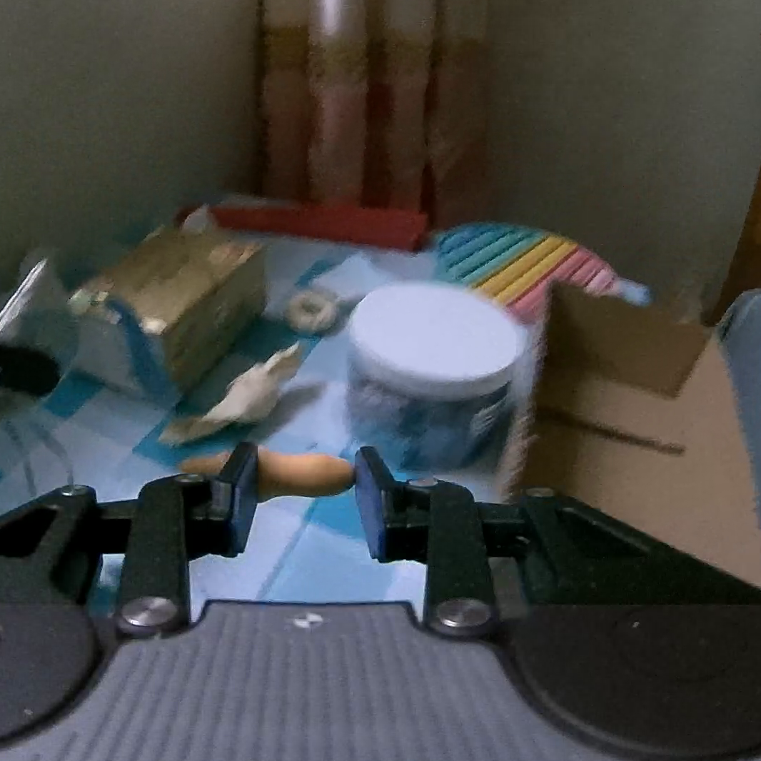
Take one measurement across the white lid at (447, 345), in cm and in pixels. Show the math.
Physical size ≈ 9.3 cm
Opposite edges: (353, 312), (513, 369)
Size in the image = √((513 - 353)² + (369 - 312)²) = 170 px
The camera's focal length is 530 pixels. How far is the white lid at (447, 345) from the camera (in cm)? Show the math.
Distance = focal length · physical size / size in the image = 530 · 9.3 / 170 = 29.0 cm
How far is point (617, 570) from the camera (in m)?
0.065
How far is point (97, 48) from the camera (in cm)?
42.7
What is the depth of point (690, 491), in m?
0.250
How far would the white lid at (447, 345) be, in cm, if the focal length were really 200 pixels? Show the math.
Distance = focal length · physical size / size in the image = 200 · 9.3 / 170 = 10.9 cm
